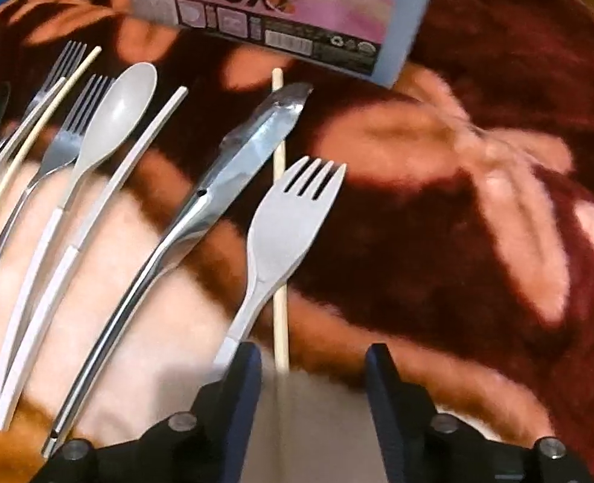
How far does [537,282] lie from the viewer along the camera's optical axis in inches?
5.56

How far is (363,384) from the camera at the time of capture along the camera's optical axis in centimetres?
12.4

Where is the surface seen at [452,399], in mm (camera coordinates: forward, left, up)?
(123, -59, -59)

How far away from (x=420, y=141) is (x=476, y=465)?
14.1cm

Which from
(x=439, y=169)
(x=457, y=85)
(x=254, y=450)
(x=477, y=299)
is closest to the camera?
(x=254, y=450)

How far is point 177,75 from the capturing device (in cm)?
17.2

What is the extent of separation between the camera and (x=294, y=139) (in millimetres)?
160

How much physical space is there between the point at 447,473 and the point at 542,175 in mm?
163

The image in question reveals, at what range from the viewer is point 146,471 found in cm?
6.1

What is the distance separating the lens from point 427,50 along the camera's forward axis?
0.205 m

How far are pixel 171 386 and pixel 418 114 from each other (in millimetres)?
163

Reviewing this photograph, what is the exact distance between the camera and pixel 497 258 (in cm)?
14.4

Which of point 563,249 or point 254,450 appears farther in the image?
point 563,249

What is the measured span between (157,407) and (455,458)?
10.2 centimetres

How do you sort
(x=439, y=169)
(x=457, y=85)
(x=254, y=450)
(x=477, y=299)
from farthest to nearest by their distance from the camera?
(x=457, y=85), (x=439, y=169), (x=477, y=299), (x=254, y=450)

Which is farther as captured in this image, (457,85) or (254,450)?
(457,85)

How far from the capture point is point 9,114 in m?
0.164

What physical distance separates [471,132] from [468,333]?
10.1 centimetres

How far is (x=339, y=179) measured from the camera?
14.3cm

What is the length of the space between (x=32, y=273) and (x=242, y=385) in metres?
0.107

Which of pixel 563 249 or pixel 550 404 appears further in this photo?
pixel 563 249

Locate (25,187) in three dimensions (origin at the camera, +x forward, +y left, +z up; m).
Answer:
(0.147, 0.135, 0.029)

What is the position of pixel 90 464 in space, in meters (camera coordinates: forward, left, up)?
(0.063, 0.048, -0.050)
